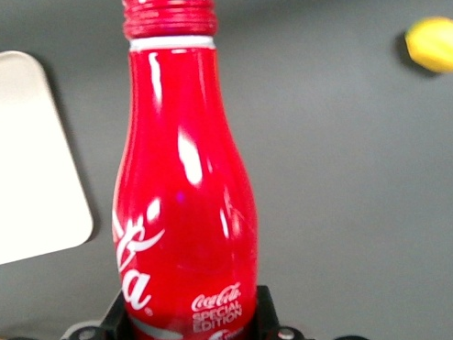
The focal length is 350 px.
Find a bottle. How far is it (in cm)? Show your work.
Position in the image: (185, 220)
Opposite edges: (116, 184), (249, 184)
Size in the image = 249 - 116 = 133 px
Physical size ~ 4.5 cm
Distance from the camera = focal length * physical size / size in the image = 350 * 4.5 / 133 = 11.8 cm
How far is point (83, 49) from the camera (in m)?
0.456
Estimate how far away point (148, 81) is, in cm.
10.5
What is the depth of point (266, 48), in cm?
45.8
